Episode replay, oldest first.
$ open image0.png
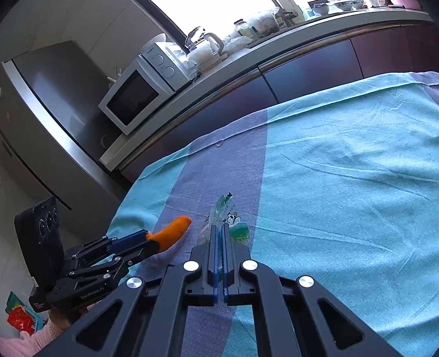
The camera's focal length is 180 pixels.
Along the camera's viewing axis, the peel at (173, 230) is 20cm out.
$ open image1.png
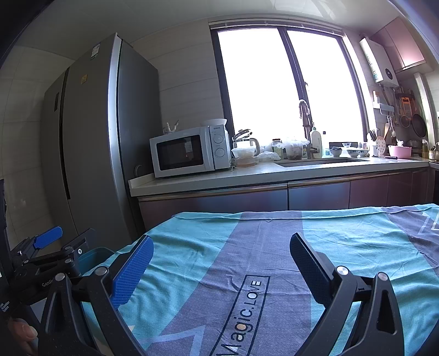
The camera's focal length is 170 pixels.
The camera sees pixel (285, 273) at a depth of 23cm.
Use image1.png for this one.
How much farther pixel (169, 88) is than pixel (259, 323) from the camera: 103cm.
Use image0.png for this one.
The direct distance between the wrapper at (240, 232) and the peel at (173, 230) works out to 9cm.
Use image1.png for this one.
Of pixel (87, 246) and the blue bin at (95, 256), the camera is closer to pixel (87, 246).
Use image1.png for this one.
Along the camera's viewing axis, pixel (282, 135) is 127cm out.
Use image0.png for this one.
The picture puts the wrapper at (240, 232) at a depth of 14cm.
